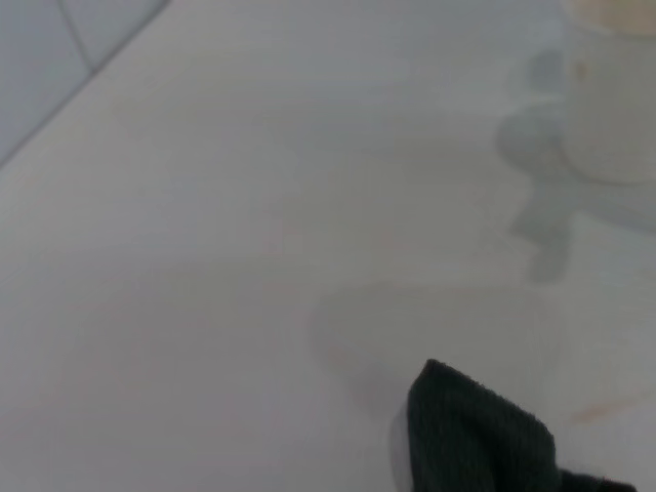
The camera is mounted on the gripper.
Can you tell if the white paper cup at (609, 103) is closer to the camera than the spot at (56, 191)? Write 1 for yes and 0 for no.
1
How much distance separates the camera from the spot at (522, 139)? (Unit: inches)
13.6 inches.
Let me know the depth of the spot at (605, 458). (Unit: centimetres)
21.7 centimetres.
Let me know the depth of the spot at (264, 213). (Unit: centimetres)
33.1 centimetres.
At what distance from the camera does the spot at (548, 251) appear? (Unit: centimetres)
28.7 centimetres.
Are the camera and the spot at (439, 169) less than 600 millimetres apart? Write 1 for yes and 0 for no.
1
